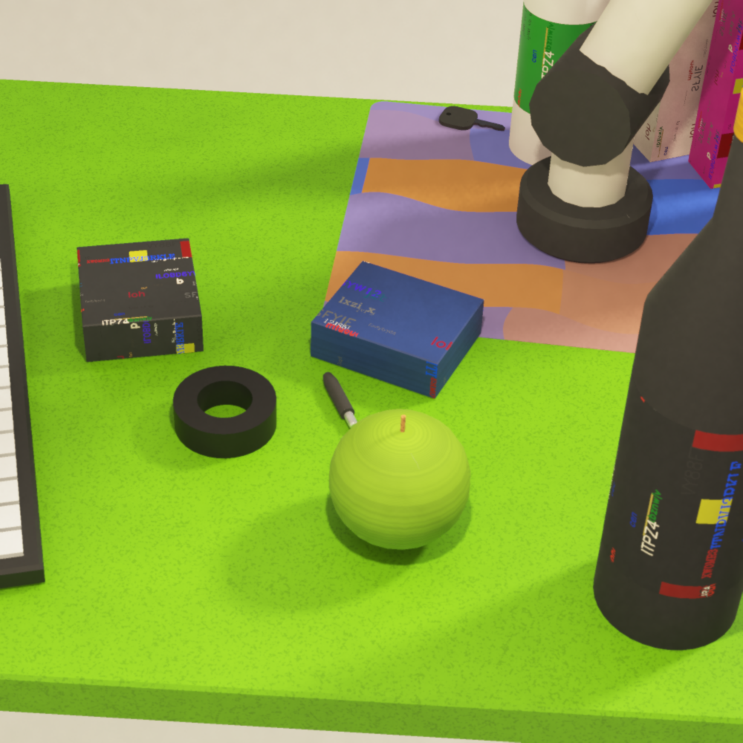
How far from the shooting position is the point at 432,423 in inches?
32.95

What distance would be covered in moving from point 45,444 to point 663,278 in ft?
1.251

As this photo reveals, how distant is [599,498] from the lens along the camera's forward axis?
0.891 metres

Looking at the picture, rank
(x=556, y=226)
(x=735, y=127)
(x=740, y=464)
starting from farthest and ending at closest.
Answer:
(x=556, y=226), (x=740, y=464), (x=735, y=127)

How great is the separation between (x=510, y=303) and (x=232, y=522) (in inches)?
10.17

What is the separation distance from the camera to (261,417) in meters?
0.905

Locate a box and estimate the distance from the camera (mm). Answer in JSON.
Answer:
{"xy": [139, 299], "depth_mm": 967}

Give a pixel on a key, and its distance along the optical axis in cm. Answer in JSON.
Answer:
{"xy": [464, 119], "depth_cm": 118.3}

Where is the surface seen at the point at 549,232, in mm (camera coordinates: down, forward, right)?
(-91, 1047, 117)

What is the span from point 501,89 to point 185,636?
7.417 feet

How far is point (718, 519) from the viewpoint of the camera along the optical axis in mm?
748

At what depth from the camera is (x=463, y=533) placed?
2.847ft

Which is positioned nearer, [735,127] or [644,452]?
[735,127]

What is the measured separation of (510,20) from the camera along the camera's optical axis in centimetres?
314.6

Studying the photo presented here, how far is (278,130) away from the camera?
46.08 inches

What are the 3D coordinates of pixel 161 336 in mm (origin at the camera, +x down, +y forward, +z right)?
(-21, 962, -127)

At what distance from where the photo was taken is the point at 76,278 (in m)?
1.028

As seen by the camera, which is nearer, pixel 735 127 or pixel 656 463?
pixel 735 127

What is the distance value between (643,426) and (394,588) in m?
0.175
